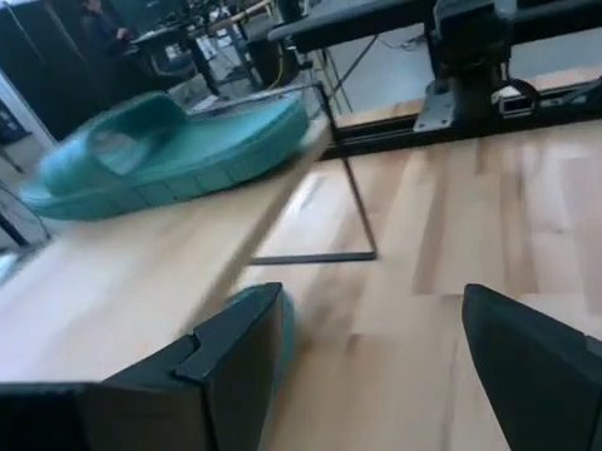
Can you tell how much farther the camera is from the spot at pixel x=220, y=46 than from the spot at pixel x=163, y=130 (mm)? 3473 mm
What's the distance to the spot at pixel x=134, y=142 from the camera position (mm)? 344 mm
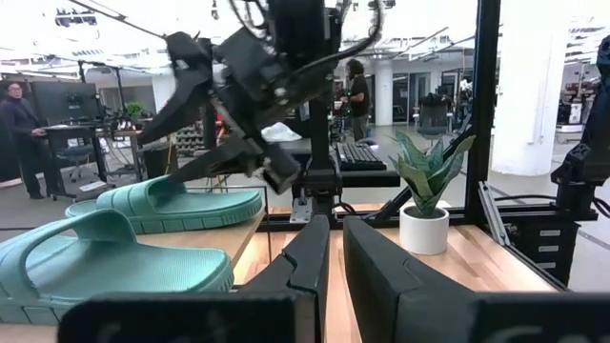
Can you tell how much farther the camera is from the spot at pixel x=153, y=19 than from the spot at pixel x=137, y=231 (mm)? 3566 mm
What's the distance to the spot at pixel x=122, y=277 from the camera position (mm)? 265 mm
